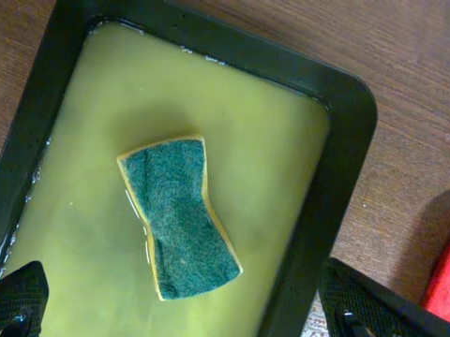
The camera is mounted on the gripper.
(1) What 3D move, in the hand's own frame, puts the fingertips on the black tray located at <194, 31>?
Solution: 6 millimeters to the right, 66 millimeters up, 135 millimeters forward.
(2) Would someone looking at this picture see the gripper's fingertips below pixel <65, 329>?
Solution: No.
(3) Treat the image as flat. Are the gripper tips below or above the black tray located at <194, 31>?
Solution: Below.
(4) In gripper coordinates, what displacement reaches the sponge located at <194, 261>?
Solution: 6 millimeters to the right, 52 millimeters down, 62 millimeters forward.
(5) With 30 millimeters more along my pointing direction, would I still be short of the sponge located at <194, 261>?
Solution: Yes.
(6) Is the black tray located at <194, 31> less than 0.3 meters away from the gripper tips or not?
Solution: Yes.
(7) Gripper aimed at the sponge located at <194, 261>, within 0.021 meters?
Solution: No.
